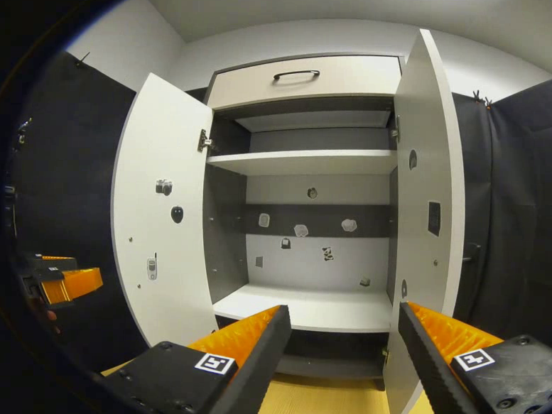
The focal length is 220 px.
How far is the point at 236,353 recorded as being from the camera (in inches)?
3.06

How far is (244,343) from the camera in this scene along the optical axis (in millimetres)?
88

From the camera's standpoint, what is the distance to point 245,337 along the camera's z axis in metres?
0.094

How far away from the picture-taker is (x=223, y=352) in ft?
0.254

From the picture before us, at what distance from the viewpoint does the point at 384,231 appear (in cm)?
53.9

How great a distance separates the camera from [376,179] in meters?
0.532

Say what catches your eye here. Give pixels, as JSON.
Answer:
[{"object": "shoe cabinet", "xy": [312, 242]}]
